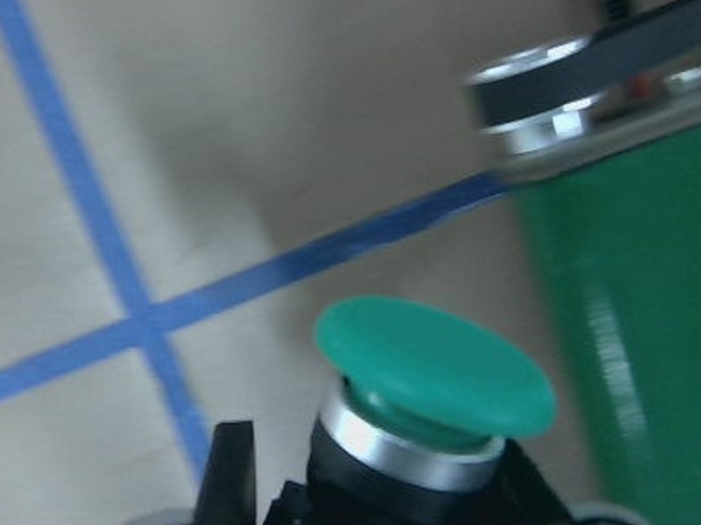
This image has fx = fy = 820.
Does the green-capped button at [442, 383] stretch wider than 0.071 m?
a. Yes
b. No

b

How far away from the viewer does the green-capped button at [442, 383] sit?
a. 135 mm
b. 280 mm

a

